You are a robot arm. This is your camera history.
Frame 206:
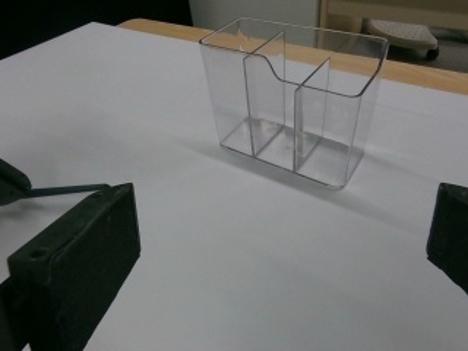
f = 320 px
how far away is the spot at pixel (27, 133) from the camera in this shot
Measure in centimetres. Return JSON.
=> {"result_cm": 36}
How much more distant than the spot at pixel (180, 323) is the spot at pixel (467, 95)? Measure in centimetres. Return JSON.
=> {"result_cm": 13}
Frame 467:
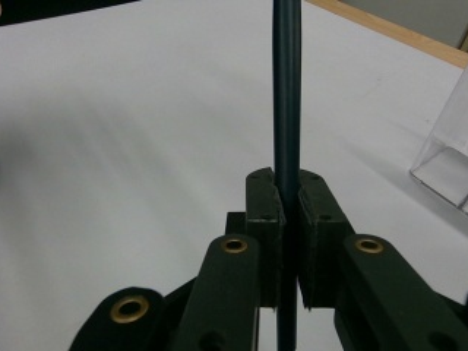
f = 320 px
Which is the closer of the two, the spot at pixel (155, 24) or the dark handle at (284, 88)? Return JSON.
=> {"result": "dark handle at (284, 88)"}
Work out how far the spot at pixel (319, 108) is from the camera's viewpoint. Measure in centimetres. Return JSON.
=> {"result_cm": 29}
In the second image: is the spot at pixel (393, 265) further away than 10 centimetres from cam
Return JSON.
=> {"result": false}
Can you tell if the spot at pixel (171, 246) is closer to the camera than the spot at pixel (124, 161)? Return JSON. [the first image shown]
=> {"result": true}
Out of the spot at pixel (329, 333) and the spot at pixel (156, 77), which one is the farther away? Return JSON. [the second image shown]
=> {"result": "spot at pixel (156, 77)"}
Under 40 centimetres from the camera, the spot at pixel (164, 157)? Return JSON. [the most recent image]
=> {"result": true}
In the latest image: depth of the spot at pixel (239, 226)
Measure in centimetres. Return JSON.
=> {"result_cm": 9}
